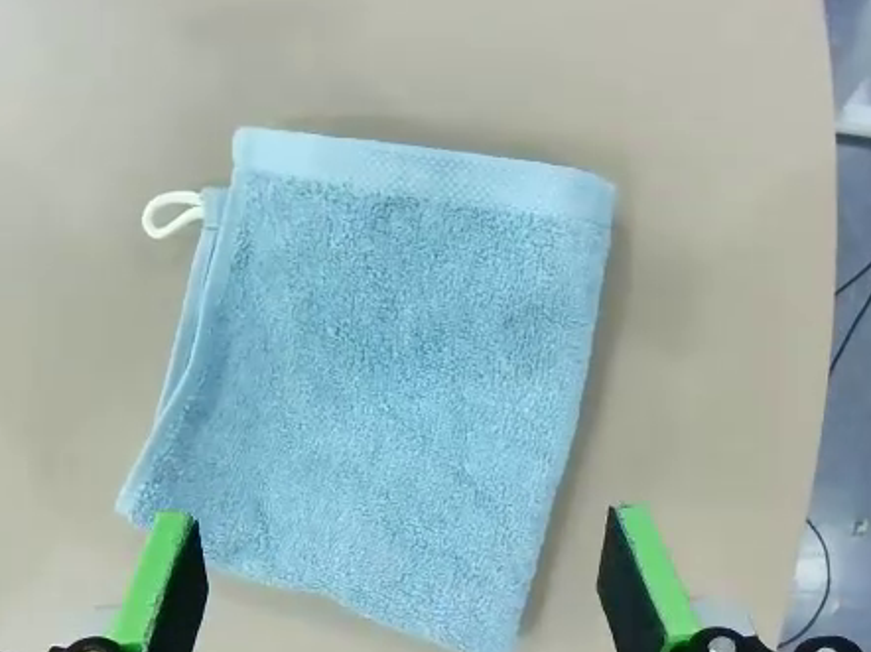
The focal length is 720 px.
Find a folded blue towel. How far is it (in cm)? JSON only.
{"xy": [387, 387], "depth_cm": 27.4}
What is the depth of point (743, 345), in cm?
25.7
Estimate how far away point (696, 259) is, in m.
0.265
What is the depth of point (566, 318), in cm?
25.0
